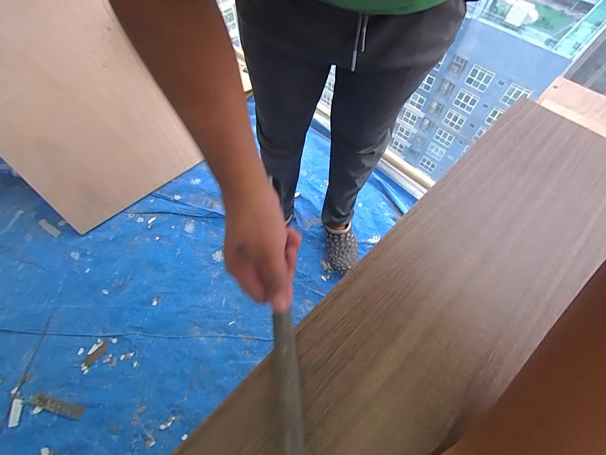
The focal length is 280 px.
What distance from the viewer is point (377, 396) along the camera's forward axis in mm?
229

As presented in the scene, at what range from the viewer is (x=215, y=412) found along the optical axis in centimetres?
22.7

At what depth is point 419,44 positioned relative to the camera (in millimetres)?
426

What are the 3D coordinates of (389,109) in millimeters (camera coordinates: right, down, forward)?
(173, -236, 553)

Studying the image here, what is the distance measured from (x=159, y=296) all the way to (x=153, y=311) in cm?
4.5

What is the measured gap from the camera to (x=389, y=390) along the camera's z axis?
0.756ft

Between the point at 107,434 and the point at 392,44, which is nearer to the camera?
the point at 392,44

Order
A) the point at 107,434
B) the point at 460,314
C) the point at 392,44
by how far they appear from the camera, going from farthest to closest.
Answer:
the point at 107,434
the point at 392,44
the point at 460,314

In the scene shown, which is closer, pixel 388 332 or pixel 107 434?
pixel 388 332

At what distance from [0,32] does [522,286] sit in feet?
4.330

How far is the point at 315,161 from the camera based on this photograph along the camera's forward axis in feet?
3.667

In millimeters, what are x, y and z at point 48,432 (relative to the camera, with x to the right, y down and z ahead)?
(-687, 552, 745)

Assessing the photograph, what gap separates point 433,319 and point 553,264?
142 millimetres

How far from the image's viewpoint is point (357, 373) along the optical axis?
0.777 ft

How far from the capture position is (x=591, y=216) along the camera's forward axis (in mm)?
302

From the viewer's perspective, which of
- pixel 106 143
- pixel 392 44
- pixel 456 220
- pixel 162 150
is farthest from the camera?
pixel 162 150

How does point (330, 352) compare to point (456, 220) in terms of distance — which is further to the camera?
point (456, 220)

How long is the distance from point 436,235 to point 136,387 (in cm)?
90.2

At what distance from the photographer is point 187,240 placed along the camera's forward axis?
973mm

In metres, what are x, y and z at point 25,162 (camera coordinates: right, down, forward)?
(-0.828, -0.193, 0.823)

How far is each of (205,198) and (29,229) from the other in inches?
24.42

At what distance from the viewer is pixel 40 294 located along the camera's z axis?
89.6 centimetres

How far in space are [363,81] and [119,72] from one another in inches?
32.73
